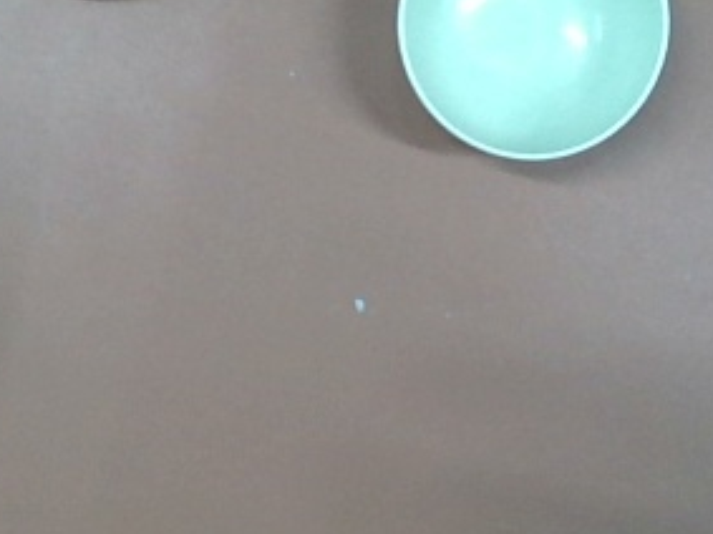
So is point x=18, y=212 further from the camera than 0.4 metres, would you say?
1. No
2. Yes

2

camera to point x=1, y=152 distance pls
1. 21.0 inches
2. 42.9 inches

1

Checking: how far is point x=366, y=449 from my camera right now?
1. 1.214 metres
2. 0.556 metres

2

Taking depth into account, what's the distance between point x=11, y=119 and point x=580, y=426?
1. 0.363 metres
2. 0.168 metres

1

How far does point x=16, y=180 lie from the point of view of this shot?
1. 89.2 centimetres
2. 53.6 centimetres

2

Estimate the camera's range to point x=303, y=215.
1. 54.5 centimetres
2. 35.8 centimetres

1

